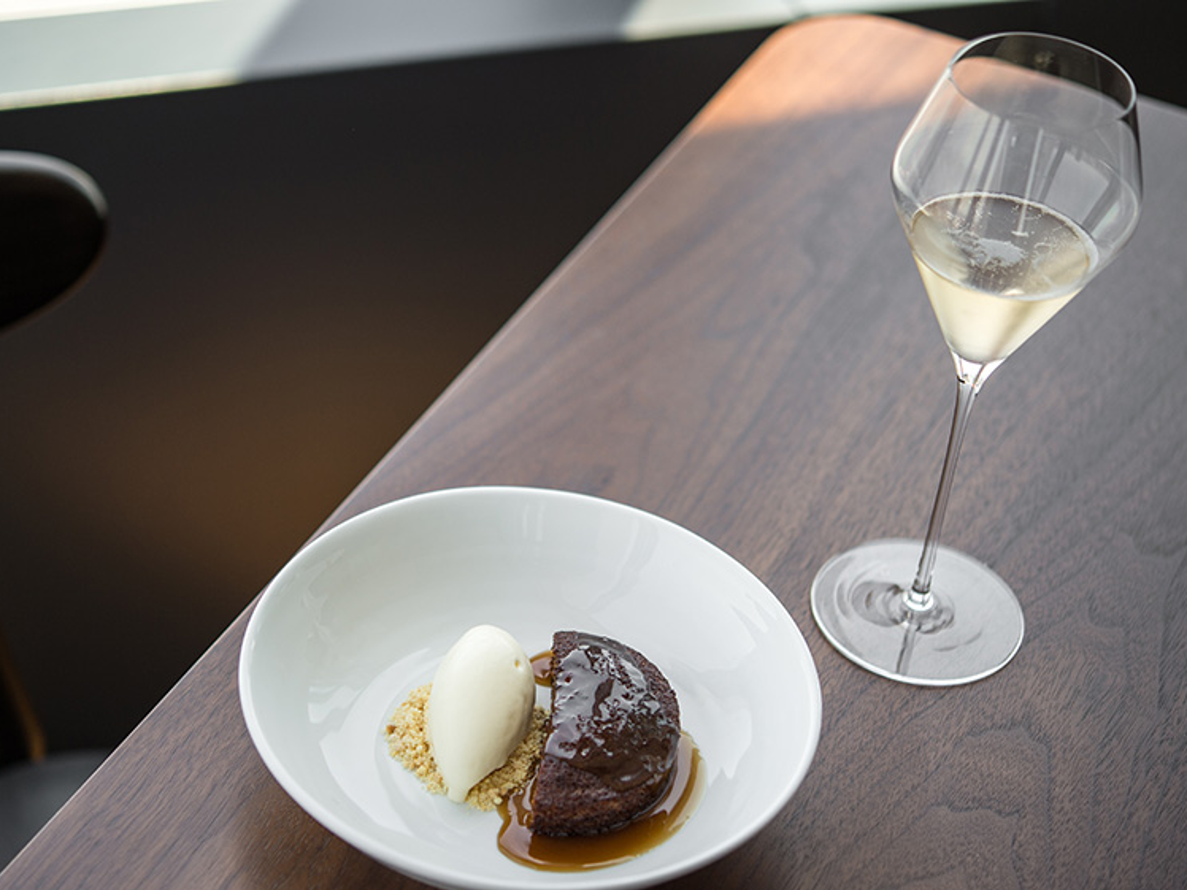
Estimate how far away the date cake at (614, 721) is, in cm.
52.7
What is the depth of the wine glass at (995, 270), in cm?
56.7
